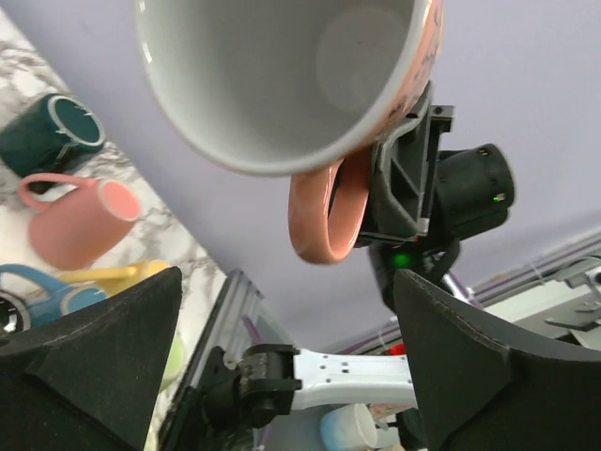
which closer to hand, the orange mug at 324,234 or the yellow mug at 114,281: orange mug
